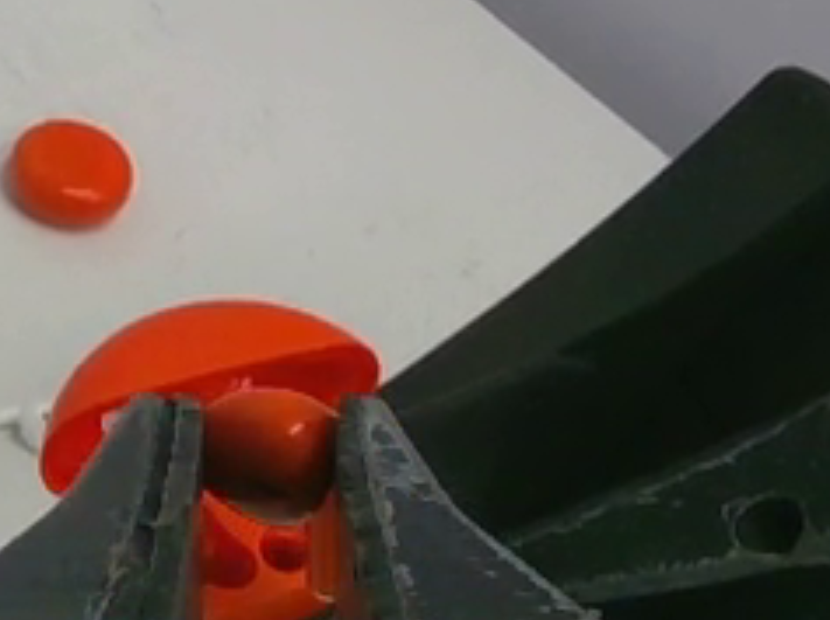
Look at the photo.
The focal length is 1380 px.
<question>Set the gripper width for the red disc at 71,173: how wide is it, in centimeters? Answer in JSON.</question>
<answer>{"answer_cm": 4.8}</answer>
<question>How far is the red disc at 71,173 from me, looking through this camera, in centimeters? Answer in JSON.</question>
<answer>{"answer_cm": 53.3}</answer>
